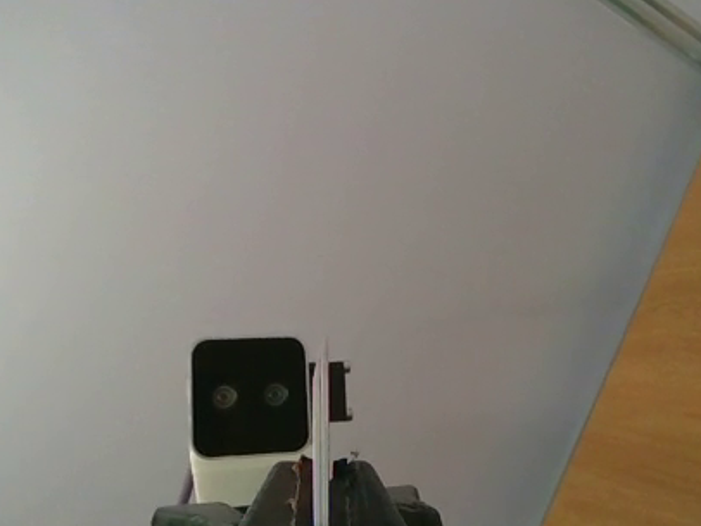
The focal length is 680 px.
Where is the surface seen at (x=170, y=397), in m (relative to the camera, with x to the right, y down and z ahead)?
(-0.170, 0.127, 0.633)

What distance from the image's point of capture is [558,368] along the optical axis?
735mm

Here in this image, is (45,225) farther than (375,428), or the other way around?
(375,428)

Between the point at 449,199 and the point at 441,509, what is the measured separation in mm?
319

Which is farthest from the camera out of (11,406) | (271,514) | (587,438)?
(587,438)

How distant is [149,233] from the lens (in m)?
0.642

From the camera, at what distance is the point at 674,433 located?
554 mm

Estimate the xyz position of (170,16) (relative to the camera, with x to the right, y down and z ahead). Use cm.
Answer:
(-18.1, -24.7, 66.8)

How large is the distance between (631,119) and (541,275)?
8.66 inches

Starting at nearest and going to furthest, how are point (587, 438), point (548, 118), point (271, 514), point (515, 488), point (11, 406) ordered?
point (271, 514) → point (11, 406) → point (587, 438) → point (515, 488) → point (548, 118)

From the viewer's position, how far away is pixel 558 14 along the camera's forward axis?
2.579 ft

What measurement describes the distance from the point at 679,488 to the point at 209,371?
0.431 meters

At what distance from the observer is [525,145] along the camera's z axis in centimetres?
75.7

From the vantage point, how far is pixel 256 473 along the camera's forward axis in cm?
22.8

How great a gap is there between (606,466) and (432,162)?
1.113 feet

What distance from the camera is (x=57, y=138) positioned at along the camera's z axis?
62.7 cm

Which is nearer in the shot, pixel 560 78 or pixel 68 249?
pixel 68 249

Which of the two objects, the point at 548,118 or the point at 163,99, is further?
the point at 548,118

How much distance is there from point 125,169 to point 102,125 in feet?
0.158

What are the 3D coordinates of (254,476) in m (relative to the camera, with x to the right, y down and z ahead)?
(-0.032, 0.072, 0.227)

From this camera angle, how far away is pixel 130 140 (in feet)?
2.116

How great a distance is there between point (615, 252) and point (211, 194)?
0.448m

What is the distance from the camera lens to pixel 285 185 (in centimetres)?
68.2
